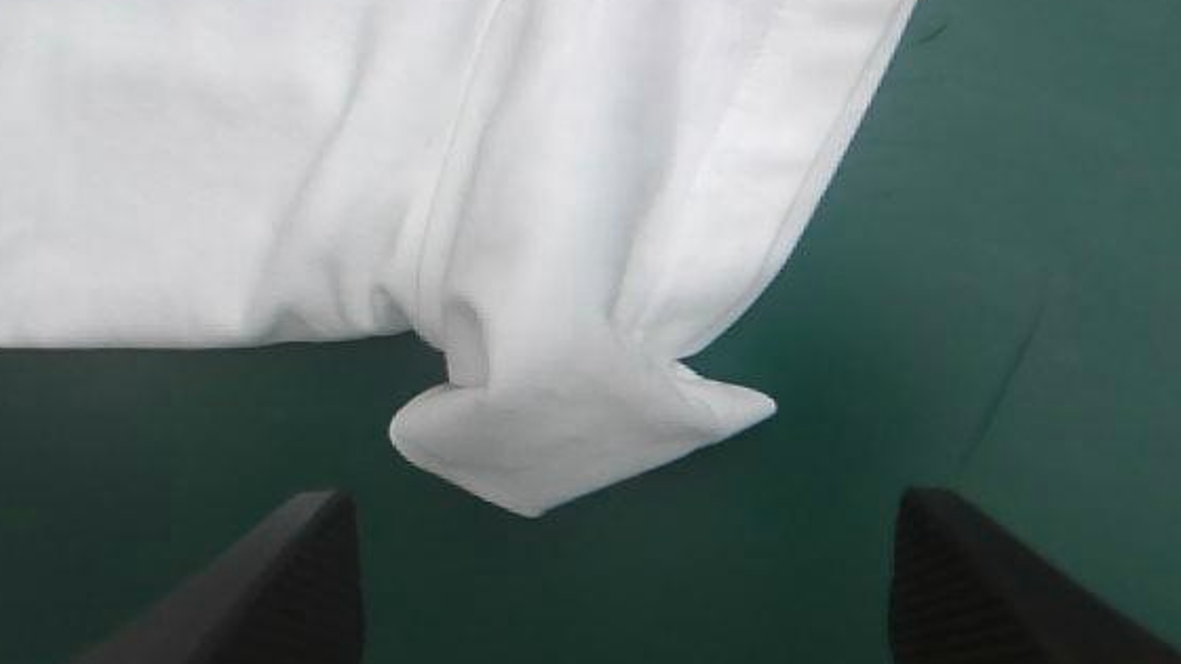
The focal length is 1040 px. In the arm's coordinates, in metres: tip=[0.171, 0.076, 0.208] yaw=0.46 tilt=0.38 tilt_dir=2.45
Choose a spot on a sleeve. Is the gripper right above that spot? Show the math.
Sleeve: pixel (779, 89)
Where the gripper would land: (689, 434)
Offset right in the picture ≈ 0.018 m
Offset up in the picture ≈ 0.078 m
Picture right, in the arm's axes = (cos(yaw), sin(yaw)) = (cos(0.46), sin(0.46)) = (0.896, 0.444)
Picture up, in the arm's axes = (-sin(yaw), cos(yaw)) = (-0.444, 0.896)
Move = offset right × picture right + offset up × picture up = 0.018 × (0.896, 0.444) + 0.078 × (-0.444, 0.896) = (-0.019, 0.078) m
Goal = tip + move = (0.171, 0.076) + (-0.019, 0.078) = (0.152, 0.154) m
Distance to move = √((-0.019)² + 0.078²) = 0.080 m
Lined up (within 0.02 m)? 0.080 ≥ 0.02, so no
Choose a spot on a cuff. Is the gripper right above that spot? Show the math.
Cuff: pixel (570, 433)
Where the gripper would land: (689, 434)
Offset right in the picture ≈ -0.025 m
Offset up in the picture ≈ 0.000 m
Picture right, in the arm's axes = (cos(yaw), sin(yaw)) = (cos(0.46), sin(0.46)) = (0.896, 0.444)
Picture up, in the arm's axes = (-sin(yaw), cos(yaw)) = (-0.444, 0.896)
Move = offset right × picture right + offset up × picture up = -0.025 × (0.896, 0.444) + 0.000 × (-0.444, 0.896) = (-0.022, -0.011) m
Goal = tip + move = (0.171, 0.076) + (-0.022, -0.011) = (0.149, 0.065) m
Distance to move = √((-0.022)² + (-0.011)²) = 0.025 m
Lined up (within 0.02 m)? 0.025 ≥ 0.02, so no
